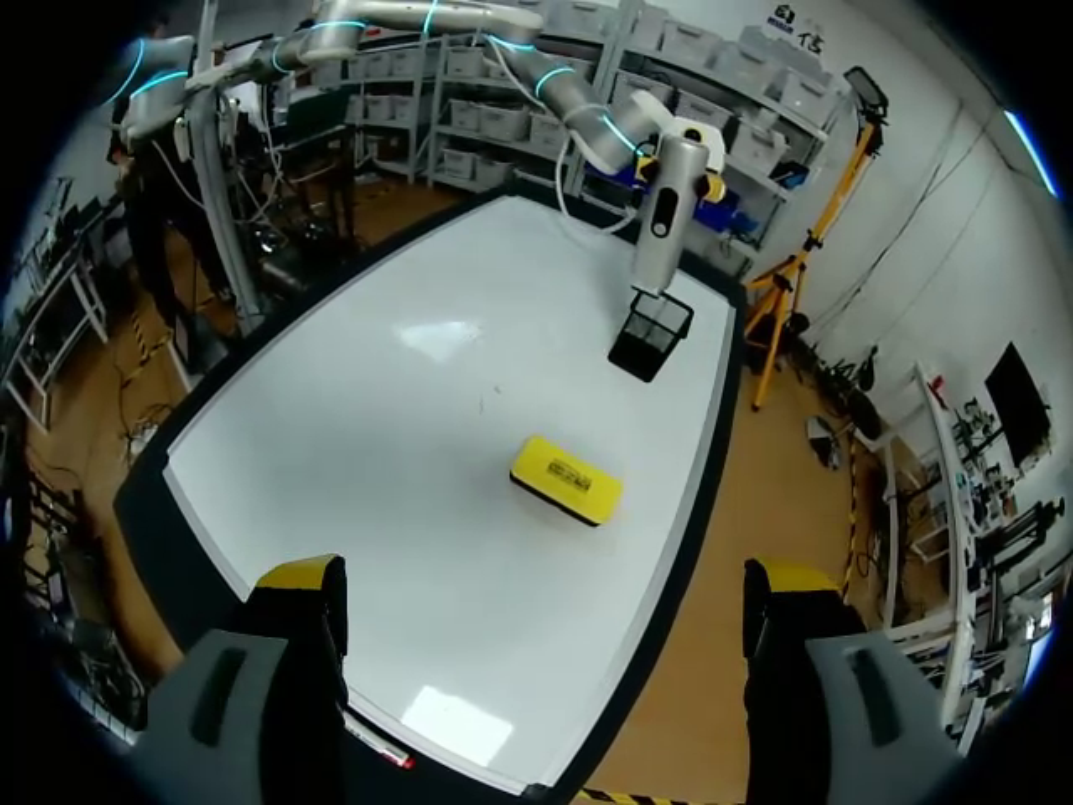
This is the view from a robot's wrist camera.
Q1. How long is the yellow eraser from one end to the other? Use inches. Return JSON.
A1. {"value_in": 4.4}

Q2. Depth reading at the yellow eraser? Use inches. Return JSON.
A2. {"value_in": 13.5}

